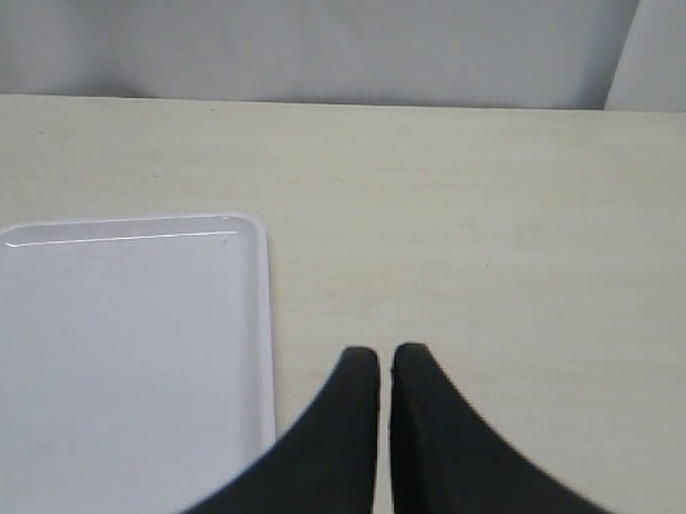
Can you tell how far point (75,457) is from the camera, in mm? 331 millimetres
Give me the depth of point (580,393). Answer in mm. 367 millimetres
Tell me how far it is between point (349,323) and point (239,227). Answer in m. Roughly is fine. 0.13 metres
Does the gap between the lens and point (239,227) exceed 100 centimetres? No
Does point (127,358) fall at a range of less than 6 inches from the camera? No
